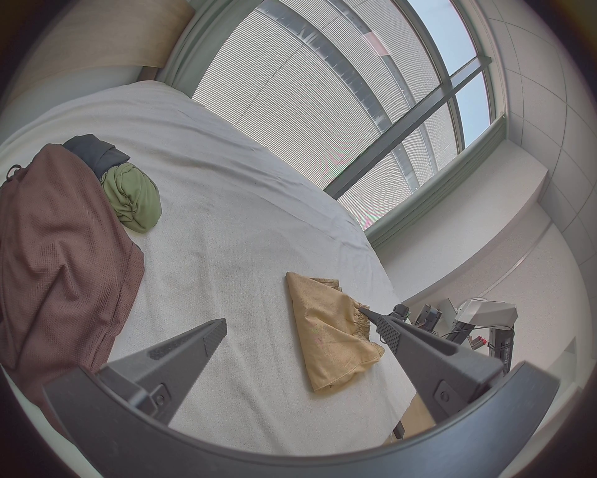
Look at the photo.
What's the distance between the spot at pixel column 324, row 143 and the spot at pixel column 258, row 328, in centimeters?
about 133.5cm
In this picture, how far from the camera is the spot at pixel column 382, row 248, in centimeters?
about 202.9cm
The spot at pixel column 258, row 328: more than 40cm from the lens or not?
no
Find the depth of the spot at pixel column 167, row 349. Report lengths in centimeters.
about 4.5cm
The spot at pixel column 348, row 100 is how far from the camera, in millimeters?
about 933mm
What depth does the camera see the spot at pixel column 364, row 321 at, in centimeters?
about 39.4cm
